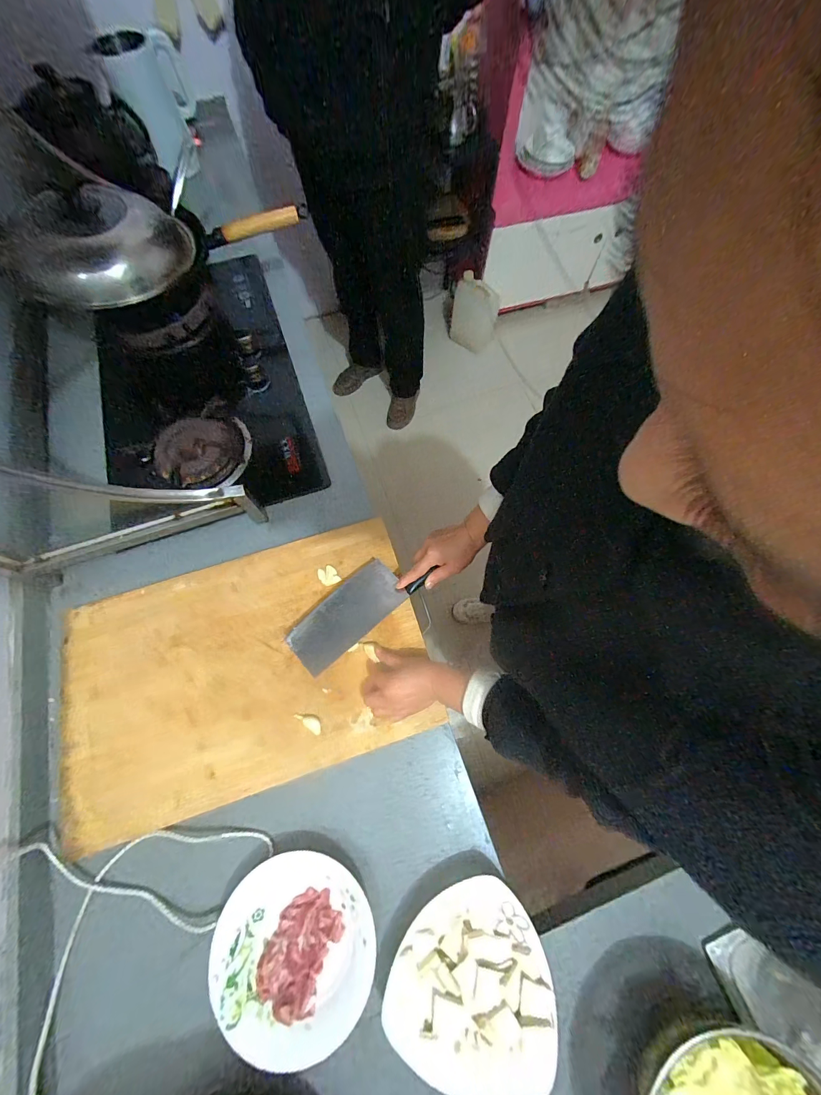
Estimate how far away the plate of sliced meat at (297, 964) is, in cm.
45.5
